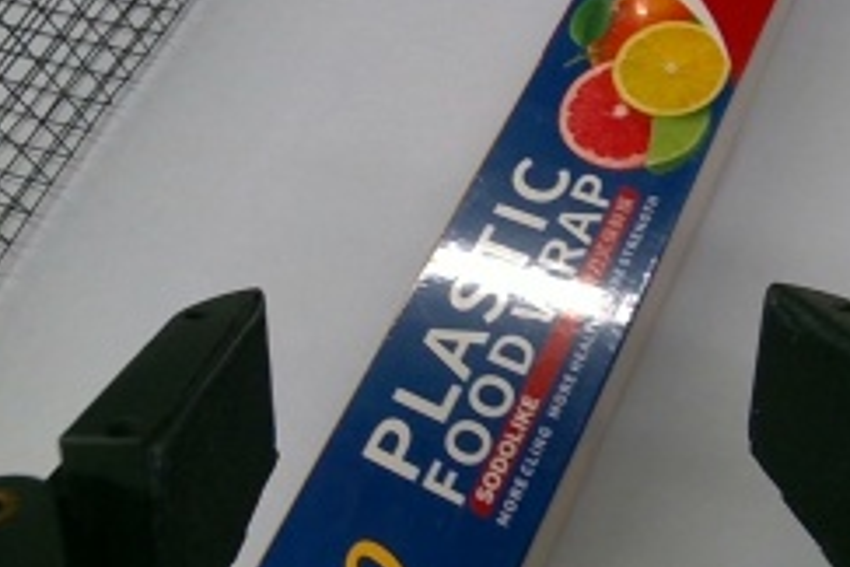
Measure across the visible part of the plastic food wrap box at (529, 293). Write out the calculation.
Real span ≈ 5.2 cm
Edges: (438, 243), (634, 352)
Apparent span = √((634 - 438)² + (352 - 243)²) = 224 px
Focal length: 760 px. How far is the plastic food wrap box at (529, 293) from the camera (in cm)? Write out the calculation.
Distance = focal length × real span / apparent span = 760 × 5.2 / 224 = 17.6 cm
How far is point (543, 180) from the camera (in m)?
0.186
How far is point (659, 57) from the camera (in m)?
0.196
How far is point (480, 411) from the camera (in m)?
0.165
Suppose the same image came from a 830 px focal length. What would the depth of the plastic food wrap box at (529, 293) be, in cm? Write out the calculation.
Distance = focal length × real span / apparent span = 830 × 5.2 / 224 = 19.3 cm
